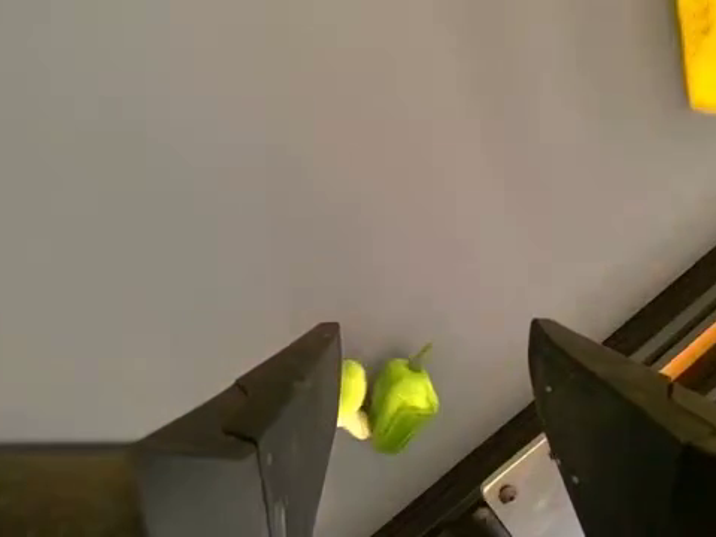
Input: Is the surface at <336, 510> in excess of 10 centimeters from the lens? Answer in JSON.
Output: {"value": true}
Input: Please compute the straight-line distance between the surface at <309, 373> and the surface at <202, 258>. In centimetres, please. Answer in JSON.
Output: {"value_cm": 11.3}
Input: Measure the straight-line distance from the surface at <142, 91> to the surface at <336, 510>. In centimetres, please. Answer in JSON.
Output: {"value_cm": 18.4}
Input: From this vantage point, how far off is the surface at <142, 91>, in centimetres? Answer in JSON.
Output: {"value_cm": 16.6}
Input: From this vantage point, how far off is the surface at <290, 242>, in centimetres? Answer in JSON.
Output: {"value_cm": 18.7}
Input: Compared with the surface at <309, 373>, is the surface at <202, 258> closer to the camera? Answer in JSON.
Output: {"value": false}
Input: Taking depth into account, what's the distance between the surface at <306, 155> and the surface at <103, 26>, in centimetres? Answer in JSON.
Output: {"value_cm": 7.6}
